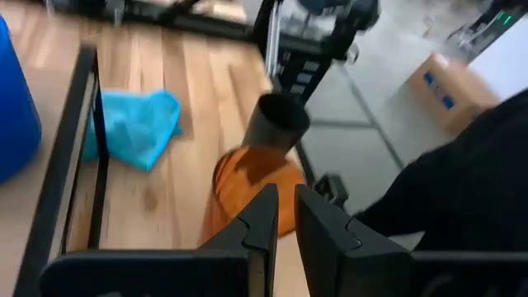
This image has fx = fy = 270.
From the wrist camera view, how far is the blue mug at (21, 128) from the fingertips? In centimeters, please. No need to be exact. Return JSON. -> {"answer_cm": 17}
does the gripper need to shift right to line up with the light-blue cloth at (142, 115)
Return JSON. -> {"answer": false}
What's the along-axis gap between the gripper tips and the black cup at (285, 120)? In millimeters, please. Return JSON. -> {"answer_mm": 283}
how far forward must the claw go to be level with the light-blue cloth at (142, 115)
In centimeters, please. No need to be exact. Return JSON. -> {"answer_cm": 30}
